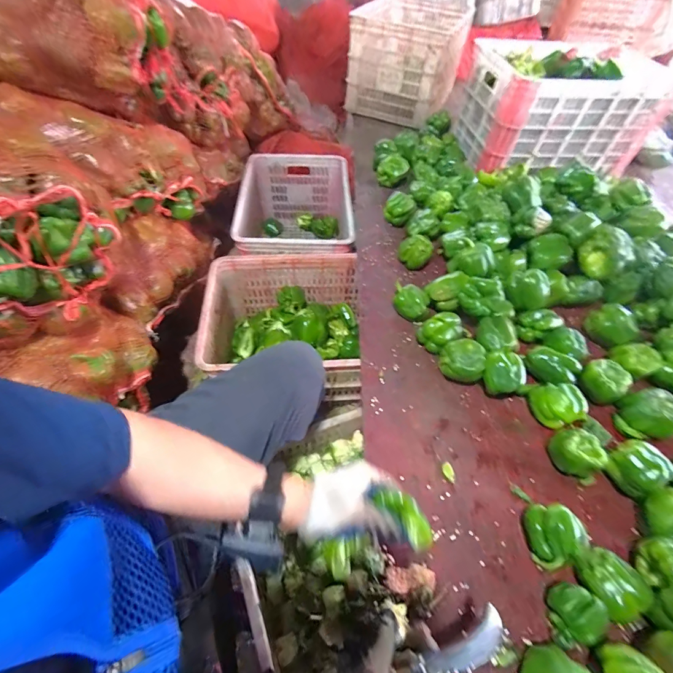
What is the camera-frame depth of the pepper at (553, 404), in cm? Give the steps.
Opposite edges: (528, 406), (588, 406)
True size parallel to the image plane ≈ 10.6 cm
Size in the image = 588 - 528 = 60 px
Focal length ≈ 340 px
Distance from the camera = focal length × true size / size in the image = 340 × 10.6 / 60 = 60.1 cm
